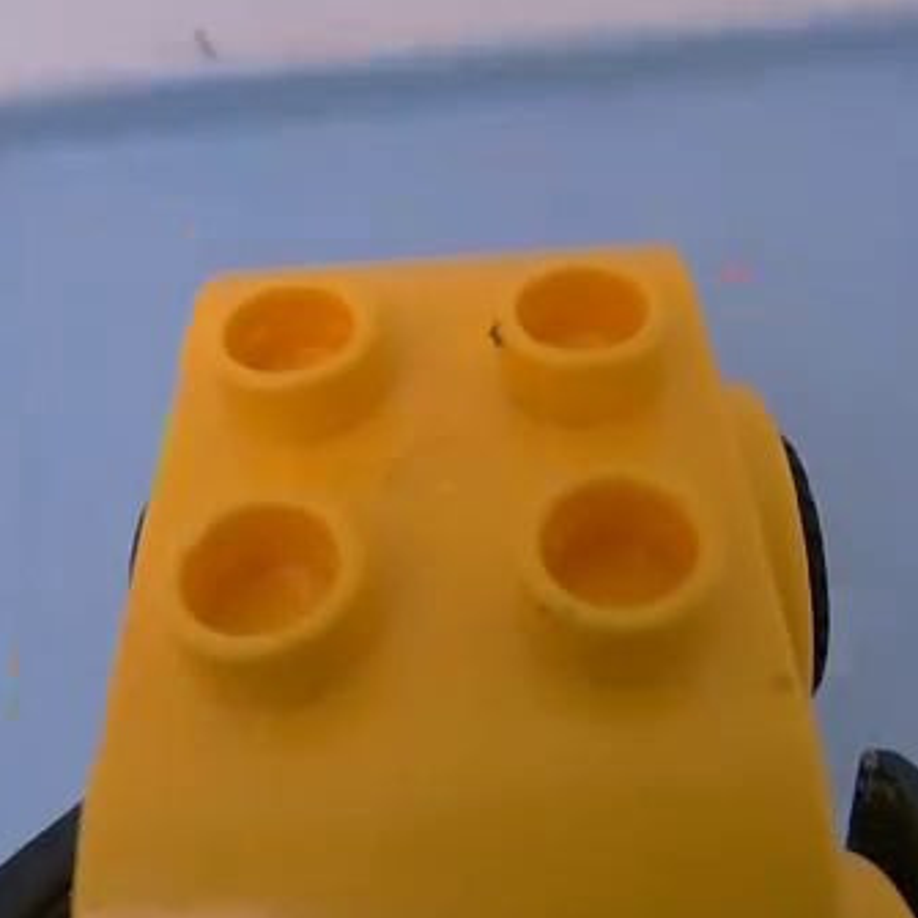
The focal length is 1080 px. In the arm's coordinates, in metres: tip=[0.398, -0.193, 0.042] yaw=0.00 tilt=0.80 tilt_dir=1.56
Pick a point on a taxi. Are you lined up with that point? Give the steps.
Taxi: pixel (448, 828)
Spot straight below the gripper: (512, 820)
Gap right in the picture ≈ -0.003 m
Gap up in the picture ≈ -0.001 m
Picture right, in the arm's axes = (cos(yaw), sin(yaw)) = (cos(0.00), sin(0.00)) = (1.000, 0.000)
Picture up, in the arm's axes = (-sin(yaw), cos(yaw)) = (0.000, 1.000)
Move = gap right * picture right + gap up * picture up = -0.003 * (1.000, 0.000) + (-0.001) * (0.000, 1.000) = (-0.003, -0.001) m
New position = tip + move = (0.398, -0.193) + (-0.003, -0.001) = (0.395, -0.194) m
Length of the move = sqrt((-0.003)^2 + (-0.001)^2) = 0.003 m
Lined up (within 0.02 m)? 0.003 < 0.02, so yes
